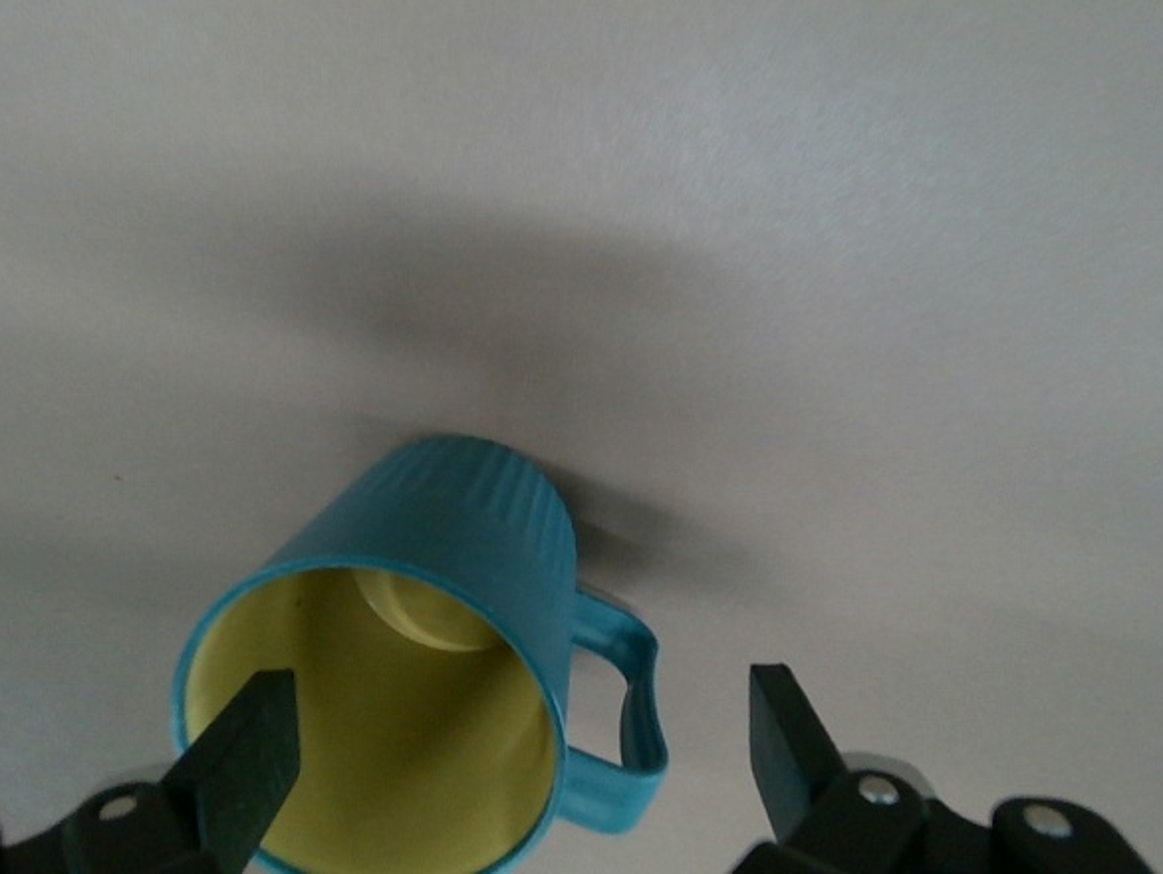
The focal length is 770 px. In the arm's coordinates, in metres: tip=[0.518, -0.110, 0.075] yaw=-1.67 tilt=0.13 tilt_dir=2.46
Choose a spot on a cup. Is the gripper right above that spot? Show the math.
Cup: at (455, 579)
Where the gripper would land: (552, 547)
Offset right in the image: about -0.012 m
Offset up in the image: about 0.027 m (measured parallel to the ground, though from here the point appears below the landing spot)
Image right, in the arm's axes = (cos(yaw), sin(yaw)) = (cos(-1.67), sin(-1.67)) = (-0.099, -0.995)
Image up, in the arm's axes = (-sin(yaw), cos(yaw)) = (0.995, -0.099)
Move = offset right * image right + offset up * image up = -0.012 * (-0.099, -0.995) + 0.027 * (0.995, -0.099) = (0.028, 0.009) m
New position = tip + move = (0.518, -0.110) + (0.028, 0.009) = (0.546, -0.101) m
Length of the move = sqrt(0.028^2 + 0.009^2) = 0.029 m
Lined up (within 0.02 m)? 0.029 >= 0.02, so no
